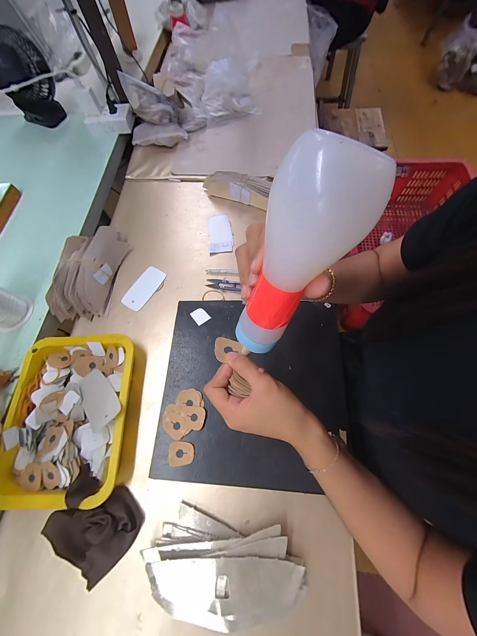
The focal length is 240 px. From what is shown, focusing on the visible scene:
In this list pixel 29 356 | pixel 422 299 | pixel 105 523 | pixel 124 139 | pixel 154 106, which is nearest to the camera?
pixel 422 299

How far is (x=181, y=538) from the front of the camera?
13.34 inches

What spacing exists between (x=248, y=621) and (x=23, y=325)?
58.5 centimetres

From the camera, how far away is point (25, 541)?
363 millimetres

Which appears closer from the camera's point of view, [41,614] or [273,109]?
[41,614]

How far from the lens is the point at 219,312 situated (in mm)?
456

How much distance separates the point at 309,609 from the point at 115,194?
138.9 cm

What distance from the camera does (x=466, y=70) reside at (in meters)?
1.694

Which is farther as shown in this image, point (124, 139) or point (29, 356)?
point (124, 139)

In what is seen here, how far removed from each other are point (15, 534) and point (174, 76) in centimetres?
111.2

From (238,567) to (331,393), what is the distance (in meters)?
0.263

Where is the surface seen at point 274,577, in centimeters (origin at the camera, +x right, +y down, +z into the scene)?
(4.5, 32.7, 30.5)

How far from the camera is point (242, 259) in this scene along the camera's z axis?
0.740 ft

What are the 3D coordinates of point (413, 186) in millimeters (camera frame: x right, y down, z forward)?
(669, -508, 913)

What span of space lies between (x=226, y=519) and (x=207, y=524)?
27mm

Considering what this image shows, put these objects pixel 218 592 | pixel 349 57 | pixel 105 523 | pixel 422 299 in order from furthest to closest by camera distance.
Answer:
1. pixel 349 57
2. pixel 105 523
3. pixel 218 592
4. pixel 422 299

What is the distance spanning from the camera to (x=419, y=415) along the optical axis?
21.1cm

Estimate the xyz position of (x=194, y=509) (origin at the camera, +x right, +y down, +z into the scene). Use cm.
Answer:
(-6.6, 28.4, 35.6)

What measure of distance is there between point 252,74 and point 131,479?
1149 millimetres

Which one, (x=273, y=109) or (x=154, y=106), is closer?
(x=154, y=106)

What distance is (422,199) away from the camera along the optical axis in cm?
96.8

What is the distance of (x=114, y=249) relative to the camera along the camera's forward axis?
1.666 feet

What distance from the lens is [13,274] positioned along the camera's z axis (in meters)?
0.536
